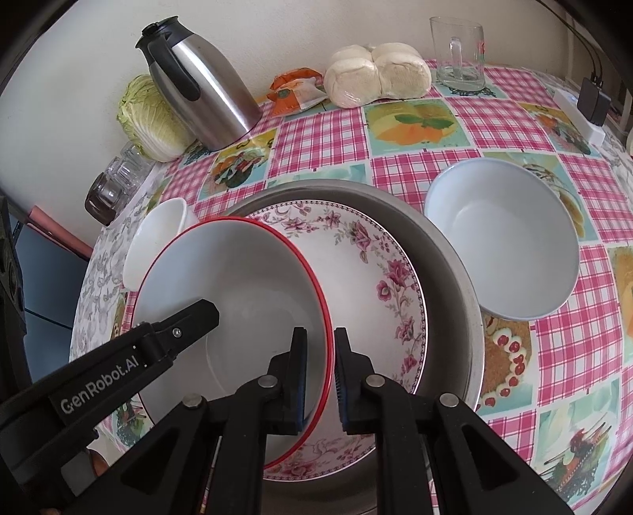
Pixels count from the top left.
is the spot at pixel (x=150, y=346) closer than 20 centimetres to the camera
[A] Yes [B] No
A
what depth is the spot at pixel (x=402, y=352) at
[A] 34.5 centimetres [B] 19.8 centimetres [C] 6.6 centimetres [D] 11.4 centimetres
D
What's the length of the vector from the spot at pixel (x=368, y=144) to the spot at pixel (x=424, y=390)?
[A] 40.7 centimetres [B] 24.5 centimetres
B
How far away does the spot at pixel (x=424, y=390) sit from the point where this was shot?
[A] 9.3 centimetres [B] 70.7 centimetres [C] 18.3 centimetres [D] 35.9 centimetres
A
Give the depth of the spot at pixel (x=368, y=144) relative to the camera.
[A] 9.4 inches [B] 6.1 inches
A
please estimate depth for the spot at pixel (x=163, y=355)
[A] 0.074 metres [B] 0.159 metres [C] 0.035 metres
A
